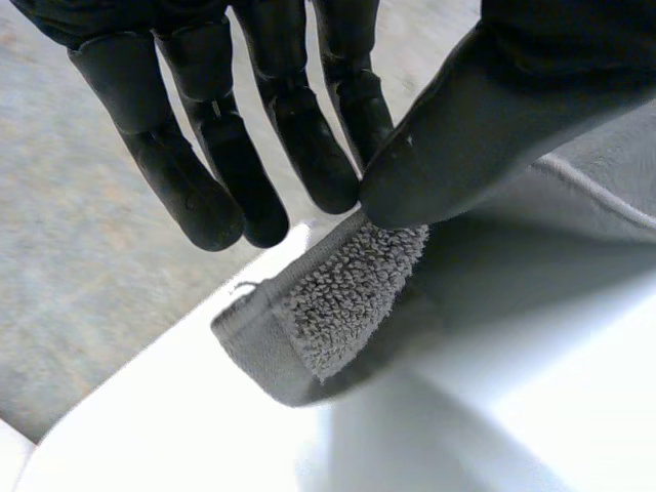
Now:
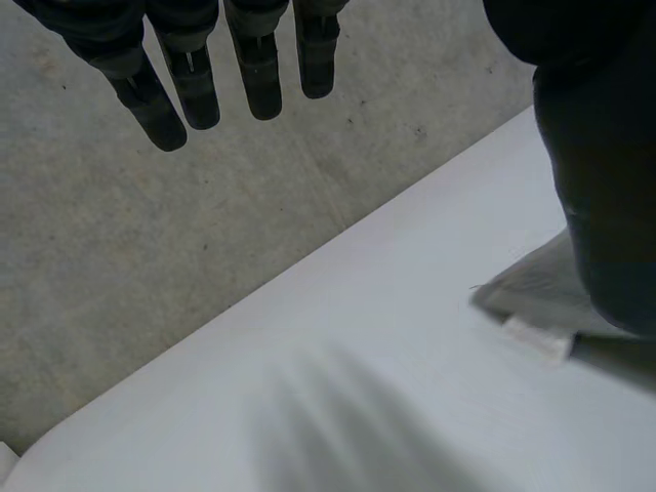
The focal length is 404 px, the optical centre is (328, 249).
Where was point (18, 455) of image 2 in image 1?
[35, 443]
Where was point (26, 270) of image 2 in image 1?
[17, 257]
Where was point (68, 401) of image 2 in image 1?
[78, 386]
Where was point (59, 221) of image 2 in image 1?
[46, 204]
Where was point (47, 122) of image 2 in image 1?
[18, 99]
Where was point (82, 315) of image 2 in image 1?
[81, 299]
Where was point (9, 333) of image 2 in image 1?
[9, 323]
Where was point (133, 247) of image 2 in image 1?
[126, 225]
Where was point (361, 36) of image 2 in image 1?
out of view
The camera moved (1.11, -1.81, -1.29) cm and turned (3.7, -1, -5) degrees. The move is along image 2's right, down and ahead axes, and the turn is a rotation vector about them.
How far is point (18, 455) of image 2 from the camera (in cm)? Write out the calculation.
Same point in image 1: (35, 443)
Lens distortion: small
With the camera's turn undone = (35, 443) rotated by (-3.7, 1, 5) degrees = (19, 446)
Disparity in y = 446 − 455 = -9 px, too small to triangulate
Depth by eye ≈ 53.6 cm
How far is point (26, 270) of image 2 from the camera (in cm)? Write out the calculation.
Same point in image 1: (17, 257)
Lens distortion: small
With the camera's turn undone = (17, 257) rotated by (-3.7, 1, 5) degrees = (27, 256)
Disparity in y = 256 − 270 = -14 px
Pixels from centre = 256 − 249 = 7 px
Depth = (focal length × move down − pixels from centre × move ahead) / disparity = (404 × (-1.81) − 7 × (-1.29)) / (-14) = (-731.24 − (-9.03)) / (-14) = -722.21 / (-14) = 51.6 cm
